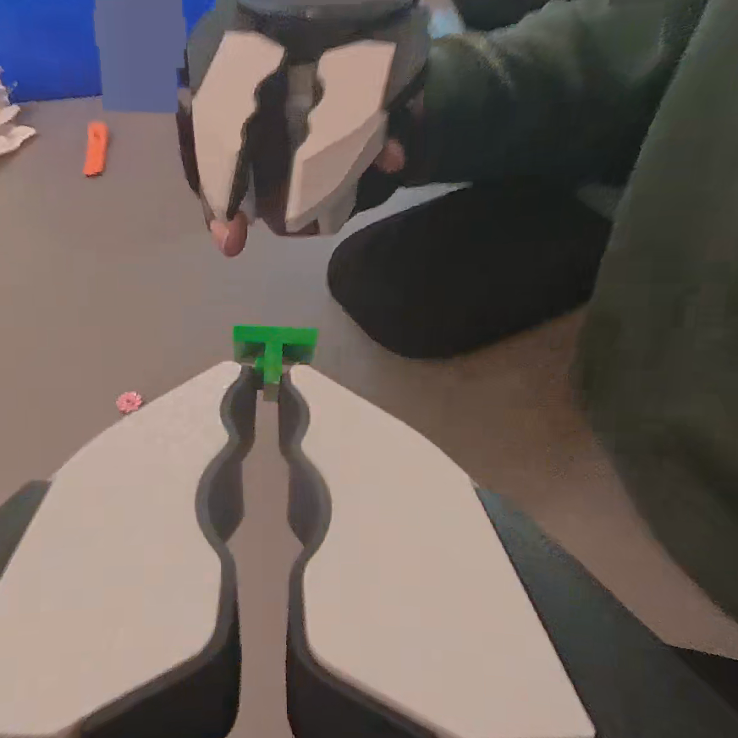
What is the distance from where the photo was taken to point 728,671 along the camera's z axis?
0.902 feet

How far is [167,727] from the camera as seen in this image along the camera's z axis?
0.06 metres

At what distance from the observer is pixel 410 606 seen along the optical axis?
76mm

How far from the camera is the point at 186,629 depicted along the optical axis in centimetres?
6.9

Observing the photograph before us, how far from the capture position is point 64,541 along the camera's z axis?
78 millimetres

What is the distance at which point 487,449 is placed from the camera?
1.216ft

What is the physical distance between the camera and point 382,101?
25.1cm

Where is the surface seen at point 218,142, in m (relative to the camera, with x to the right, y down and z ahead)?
(-0.053, -0.075, 0.233)

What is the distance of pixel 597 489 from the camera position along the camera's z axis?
355mm

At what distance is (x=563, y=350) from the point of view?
42.4 cm
